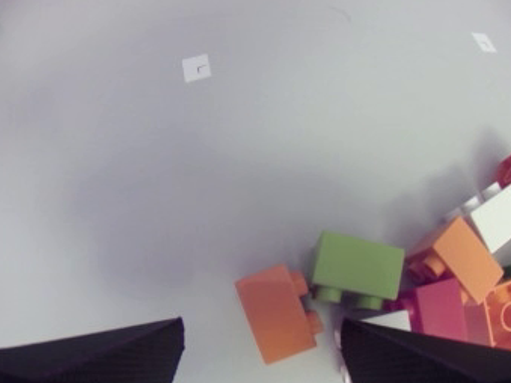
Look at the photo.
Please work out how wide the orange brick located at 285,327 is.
about 1.9 cm

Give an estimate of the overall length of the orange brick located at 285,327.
about 3.0 cm

